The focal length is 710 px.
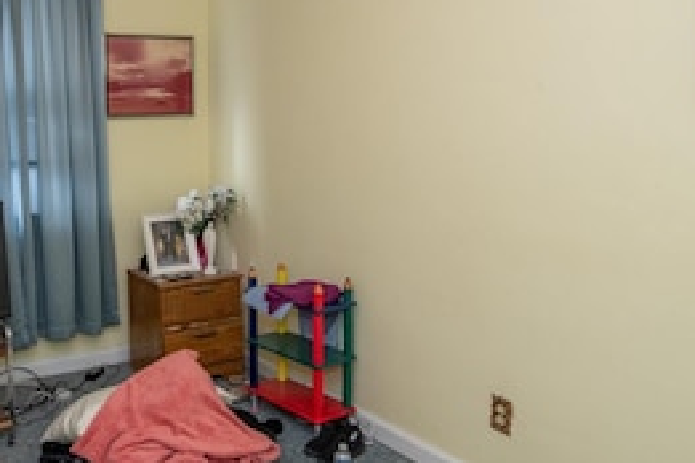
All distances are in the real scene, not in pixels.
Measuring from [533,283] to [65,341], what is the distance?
2.43m

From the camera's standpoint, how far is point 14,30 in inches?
128

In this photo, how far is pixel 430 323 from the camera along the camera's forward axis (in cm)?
302

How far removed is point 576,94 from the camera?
2477 millimetres

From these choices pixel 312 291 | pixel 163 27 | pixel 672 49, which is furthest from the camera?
pixel 163 27

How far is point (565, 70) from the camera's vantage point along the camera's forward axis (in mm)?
2492

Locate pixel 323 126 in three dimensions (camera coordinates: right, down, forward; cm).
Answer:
(-14, -49, 337)

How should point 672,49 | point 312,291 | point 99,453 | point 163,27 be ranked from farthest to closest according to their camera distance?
point 163,27, point 312,291, point 99,453, point 672,49

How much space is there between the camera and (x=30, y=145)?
3402mm

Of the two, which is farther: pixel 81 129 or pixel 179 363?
pixel 81 129

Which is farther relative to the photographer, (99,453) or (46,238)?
(46,238)

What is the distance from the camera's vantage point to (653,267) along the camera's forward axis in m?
2.37

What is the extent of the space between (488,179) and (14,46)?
7.60 feet

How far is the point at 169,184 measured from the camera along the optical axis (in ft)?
13.2

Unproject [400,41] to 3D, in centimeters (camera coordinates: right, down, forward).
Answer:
(18, -77, 297)

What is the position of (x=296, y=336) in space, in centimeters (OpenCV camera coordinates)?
(-28, 50, 349)

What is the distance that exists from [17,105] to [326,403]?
209 cm

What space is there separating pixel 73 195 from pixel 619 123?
2.53 meters

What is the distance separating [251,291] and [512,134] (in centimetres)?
137

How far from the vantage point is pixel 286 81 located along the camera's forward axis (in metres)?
3.54

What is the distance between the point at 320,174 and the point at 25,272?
161 centimetres

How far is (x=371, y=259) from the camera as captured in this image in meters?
3.23
